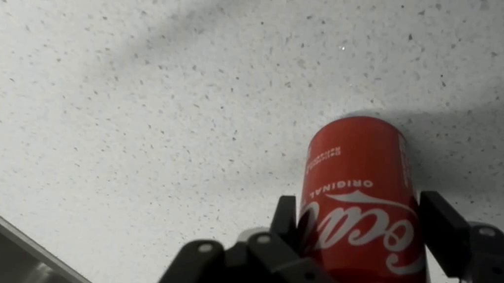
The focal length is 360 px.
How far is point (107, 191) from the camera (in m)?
0.310
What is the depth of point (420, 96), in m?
0.179
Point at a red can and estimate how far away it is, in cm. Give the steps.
Pixel: (359, 162)
Edges: (308, 216), (414, 197)
Size in pixels = sqrt((414 - 308)**2 + (216 - 197)**2) = 108 px
Real size ~ 4.8 cm
Distance from the camera = focal length * real size / size in pixels = 360 * 4.8 / 108 = 16.0 cm
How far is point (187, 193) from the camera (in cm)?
28.4
